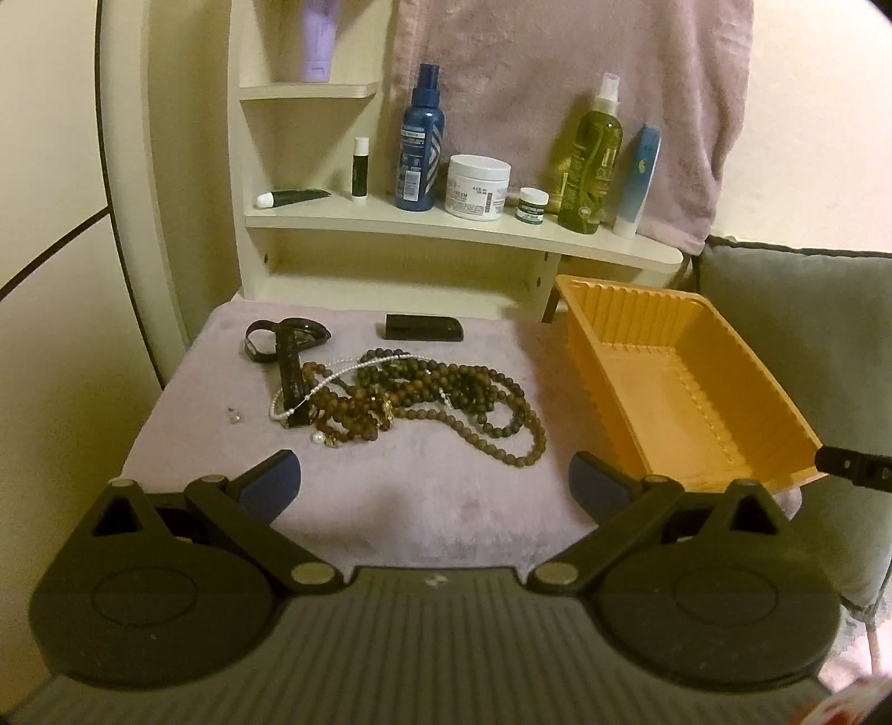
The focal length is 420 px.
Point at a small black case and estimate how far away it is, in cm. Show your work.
Location: (435, 328)
Edge pixels: (385, 326), (462, 329)
Size in pixels = sqrt((462 - 385)**2 + (329 - 326)**2) = 77 px
Actual size ~ 7.1 cm
Distance = focal length * actual size / size in pixels = 420 * 7.1 / 77 = 38.7 cm
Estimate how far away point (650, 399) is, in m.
0.362
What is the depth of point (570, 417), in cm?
32.9
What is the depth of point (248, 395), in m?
0.305
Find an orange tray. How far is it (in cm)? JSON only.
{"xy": [689, 404], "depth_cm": 36.4}
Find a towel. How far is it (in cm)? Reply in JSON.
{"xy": [522, 66], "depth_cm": 33.8}
